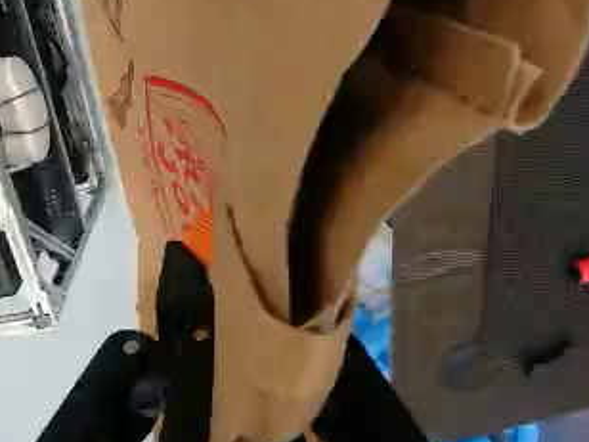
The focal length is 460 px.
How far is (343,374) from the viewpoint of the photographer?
125 millimetres

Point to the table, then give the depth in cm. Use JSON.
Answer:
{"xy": [557, 243], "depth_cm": 62.7}

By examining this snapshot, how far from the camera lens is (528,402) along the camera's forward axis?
75.2 cm

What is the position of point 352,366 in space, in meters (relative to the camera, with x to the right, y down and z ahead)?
(0.014, 0.036, 0.127)

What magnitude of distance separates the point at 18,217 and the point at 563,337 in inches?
29.23

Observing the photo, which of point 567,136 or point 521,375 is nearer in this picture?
point 567,136

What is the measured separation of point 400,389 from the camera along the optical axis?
27.17 inches

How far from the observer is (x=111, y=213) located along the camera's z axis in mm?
1157

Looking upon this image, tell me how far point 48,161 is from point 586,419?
1.422 meters

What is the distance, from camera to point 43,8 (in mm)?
797

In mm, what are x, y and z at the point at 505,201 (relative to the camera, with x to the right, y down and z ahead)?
(246, -27, 582)

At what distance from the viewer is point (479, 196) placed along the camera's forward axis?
57.0 cm

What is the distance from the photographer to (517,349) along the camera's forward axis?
69.8 cm

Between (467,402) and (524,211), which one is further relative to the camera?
(467,402)

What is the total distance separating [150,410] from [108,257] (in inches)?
46.36

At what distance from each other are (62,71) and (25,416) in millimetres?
1103

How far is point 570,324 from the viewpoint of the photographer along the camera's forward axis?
0.696 m

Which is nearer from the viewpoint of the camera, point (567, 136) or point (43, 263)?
point (567, 136)
